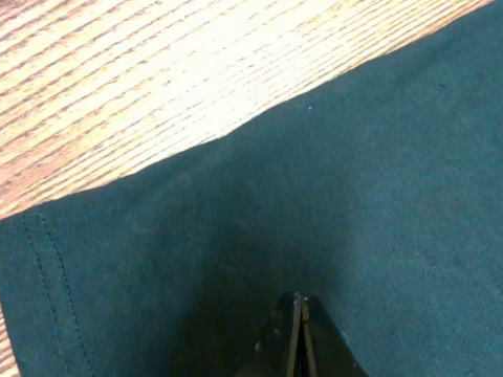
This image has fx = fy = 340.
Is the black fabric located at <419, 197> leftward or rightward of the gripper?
right
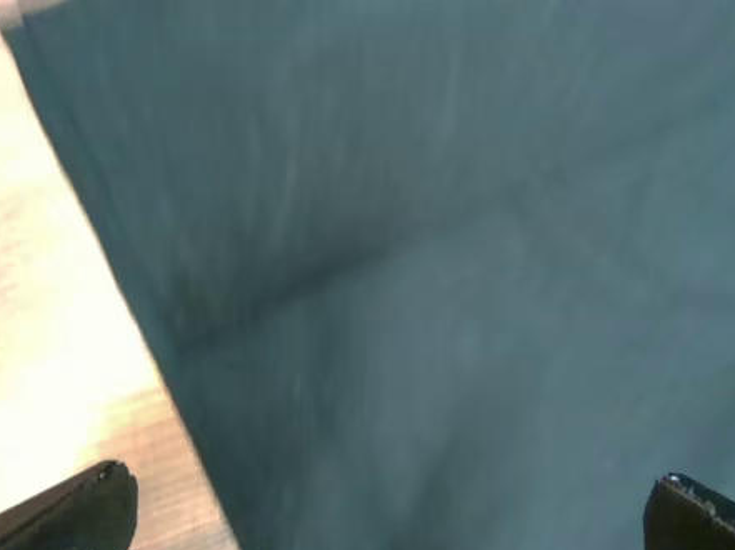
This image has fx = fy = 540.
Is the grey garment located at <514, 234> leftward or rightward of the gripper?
right
